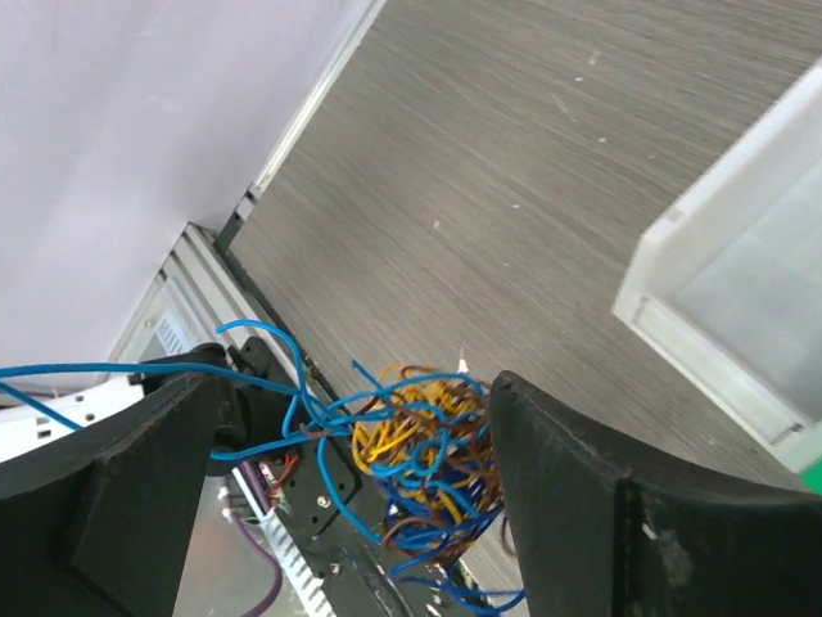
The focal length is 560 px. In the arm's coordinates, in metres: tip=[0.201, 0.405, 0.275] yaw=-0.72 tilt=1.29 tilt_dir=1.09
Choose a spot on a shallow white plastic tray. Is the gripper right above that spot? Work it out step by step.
Shallow white plastic tray: at (766, 296)
Going straight down, the gripper lands at: (611, 450)
Error right in the image ≈ 0.096 m
Error up in the image ≈ 0.077 m
Image right, in the arm's axes = (cos(yaw), sin(yaw)) = (cos(-0.72), sin(-0.72)) = (0.752, -0.659)
Image up, in the arm's axes = (-sin(yaw), cos(yaw)) = (0.659, 0.752)
Move = error right × image right + error up × image up = 0.096 × (0.752, -0.659) + 0.077 × (0.659, 0.752) = (0.123, -0.005) m
Goal = tip + move = (0.201, 0.405) + (0.123, -0.005) = (0.324, 0.400) m
Length of the move = √(0.123² + (-0.005)²) = 0.123 m
Lined up (within 0.02 m)? 0.123 ≥ 0.02, so no
